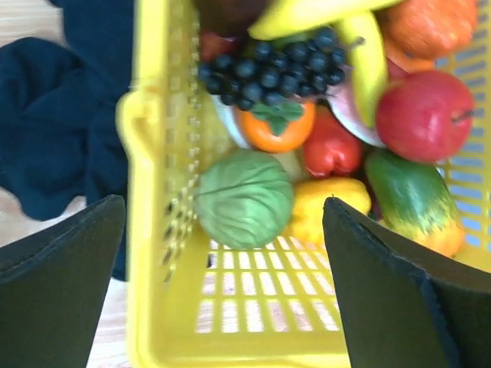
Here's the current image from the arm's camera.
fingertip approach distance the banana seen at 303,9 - 22.4 centimetres
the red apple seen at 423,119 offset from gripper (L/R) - 15.5 centimetres right
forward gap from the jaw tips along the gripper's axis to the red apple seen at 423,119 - 14.0 centimetres
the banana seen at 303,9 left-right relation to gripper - right
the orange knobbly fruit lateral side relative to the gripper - right
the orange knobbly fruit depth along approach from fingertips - 23.0 centimetres
